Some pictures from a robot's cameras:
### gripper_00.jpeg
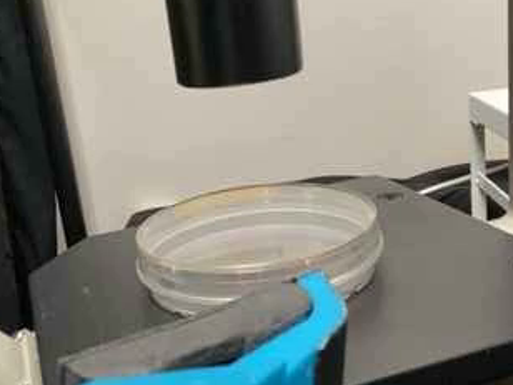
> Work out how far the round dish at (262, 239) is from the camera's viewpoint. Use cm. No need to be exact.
About 29 cm.
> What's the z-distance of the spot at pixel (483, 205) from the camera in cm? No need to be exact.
Roughly 72 cm.
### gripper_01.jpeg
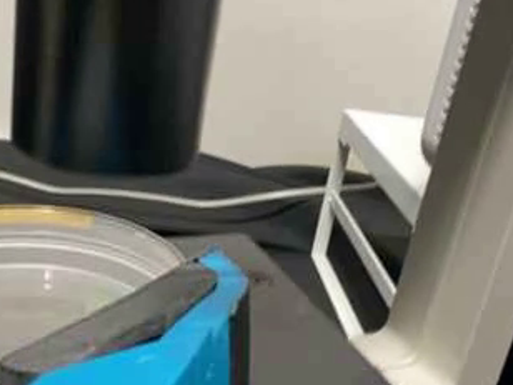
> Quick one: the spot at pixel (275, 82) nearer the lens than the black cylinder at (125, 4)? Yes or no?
no
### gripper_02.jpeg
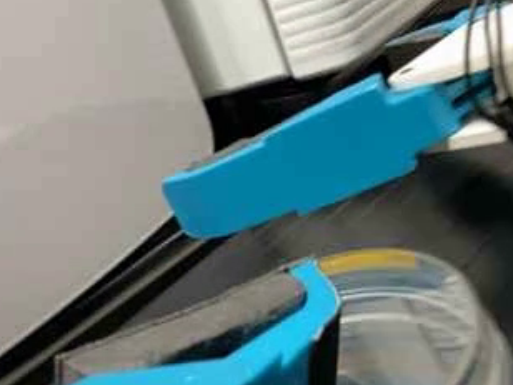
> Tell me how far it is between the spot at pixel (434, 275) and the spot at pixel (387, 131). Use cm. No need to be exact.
About 5 cm, straight-line.
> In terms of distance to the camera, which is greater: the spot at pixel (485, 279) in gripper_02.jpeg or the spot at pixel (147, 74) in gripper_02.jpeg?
It's the spot at pixel (147, 74) in gripper_02.jpeg.
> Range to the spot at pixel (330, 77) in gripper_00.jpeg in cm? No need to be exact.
About 91 cm from the camera.
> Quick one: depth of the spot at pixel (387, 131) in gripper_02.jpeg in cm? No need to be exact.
Its depth is about 24 cm.
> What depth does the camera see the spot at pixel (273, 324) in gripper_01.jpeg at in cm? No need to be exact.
About 25 cm.
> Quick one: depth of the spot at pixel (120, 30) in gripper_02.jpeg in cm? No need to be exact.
The spot at pixel (120, 30) in gripper_02.jpeg sits about 36 cm away.
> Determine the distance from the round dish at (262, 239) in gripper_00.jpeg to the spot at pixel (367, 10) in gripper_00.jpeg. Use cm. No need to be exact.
Straight line: 66 cm.
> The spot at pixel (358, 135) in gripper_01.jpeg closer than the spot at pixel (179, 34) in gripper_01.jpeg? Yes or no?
no
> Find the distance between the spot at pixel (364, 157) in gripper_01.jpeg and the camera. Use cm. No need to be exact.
The camera is 60 cm from the spot at pixel (364, 157) in gripper_01.jpeg.
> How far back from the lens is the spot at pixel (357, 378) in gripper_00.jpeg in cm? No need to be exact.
I'd estimate 20 cm.
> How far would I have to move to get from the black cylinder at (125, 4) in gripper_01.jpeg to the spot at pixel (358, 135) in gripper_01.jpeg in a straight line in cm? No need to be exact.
About 48 cm apart.
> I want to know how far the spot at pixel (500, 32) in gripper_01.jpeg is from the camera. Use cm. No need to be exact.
Approximately 23 cm.
